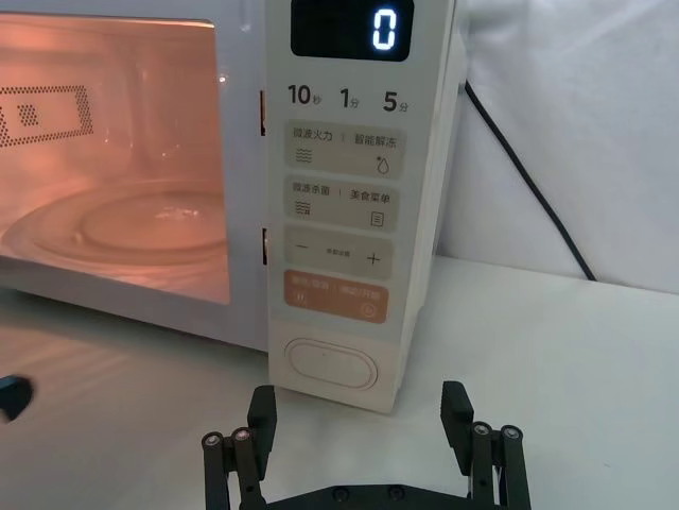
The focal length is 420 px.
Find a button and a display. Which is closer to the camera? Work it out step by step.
Button: at (332, 364), depth ≈ 25.1 cm
Display: at (387, 30), depth ≈ 17.3 cm
Comparison: 17.3 < 25.1
Closer: display
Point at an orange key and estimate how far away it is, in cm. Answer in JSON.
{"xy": [334, 301], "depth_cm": 23.2}
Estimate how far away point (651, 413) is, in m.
0.285
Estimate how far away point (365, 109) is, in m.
0.188
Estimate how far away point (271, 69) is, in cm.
19.3
